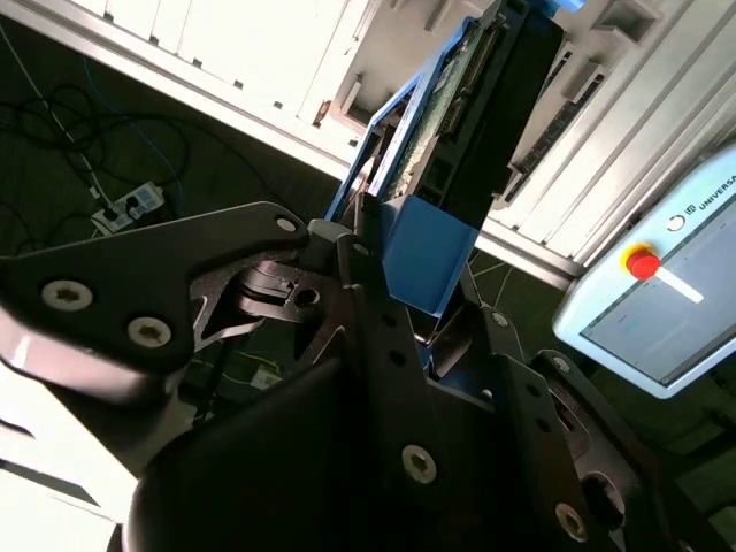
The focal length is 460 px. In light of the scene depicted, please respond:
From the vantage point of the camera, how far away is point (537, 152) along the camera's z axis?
1.422ft

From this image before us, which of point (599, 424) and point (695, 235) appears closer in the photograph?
point (599, 424)

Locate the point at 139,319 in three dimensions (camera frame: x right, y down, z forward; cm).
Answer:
(-3.4, 0.7, 6.9)

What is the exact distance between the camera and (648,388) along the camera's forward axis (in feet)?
1.885

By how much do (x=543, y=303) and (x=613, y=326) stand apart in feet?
3.757

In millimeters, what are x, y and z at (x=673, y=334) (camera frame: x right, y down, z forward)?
(364, 71, 534)

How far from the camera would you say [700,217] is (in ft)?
1.501

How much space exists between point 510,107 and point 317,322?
0.275 ft

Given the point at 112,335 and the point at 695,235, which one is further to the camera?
the point at 695,235

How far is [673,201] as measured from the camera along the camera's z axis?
0.449m

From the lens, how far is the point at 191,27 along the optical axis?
1.302 ft

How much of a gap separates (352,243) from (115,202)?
1446 millimetres

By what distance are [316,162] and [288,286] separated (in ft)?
1.219

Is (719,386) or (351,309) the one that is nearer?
(351,309)

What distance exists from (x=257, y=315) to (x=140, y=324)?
0.043m

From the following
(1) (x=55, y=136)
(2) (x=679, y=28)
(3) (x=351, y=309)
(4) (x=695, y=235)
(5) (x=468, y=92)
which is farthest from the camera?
(1) (x=55, y=136)

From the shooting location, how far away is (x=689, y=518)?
8.8 centimetres

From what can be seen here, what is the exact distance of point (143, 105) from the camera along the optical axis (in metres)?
1.224

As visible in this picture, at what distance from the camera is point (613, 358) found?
550mm

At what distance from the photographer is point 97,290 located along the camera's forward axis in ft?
0.226

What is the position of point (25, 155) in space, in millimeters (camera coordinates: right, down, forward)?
(-971, -337, 1281)

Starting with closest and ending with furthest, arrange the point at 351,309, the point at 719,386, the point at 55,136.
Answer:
1. the point at 351,309
2. the point at 55,136
3. the point at 719,386

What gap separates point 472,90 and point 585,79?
0.330 meters
